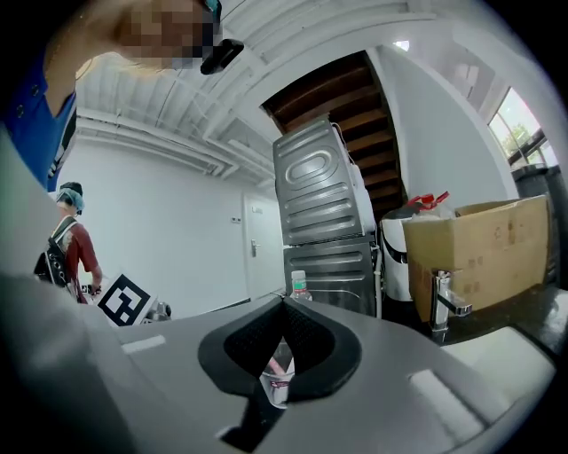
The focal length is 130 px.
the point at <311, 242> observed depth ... 0.765 m
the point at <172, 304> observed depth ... 1.311 m
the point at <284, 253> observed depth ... 0.857 m
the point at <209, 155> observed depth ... 1.702 m
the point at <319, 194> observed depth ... 0.742 m
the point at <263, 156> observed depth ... 1.956 m
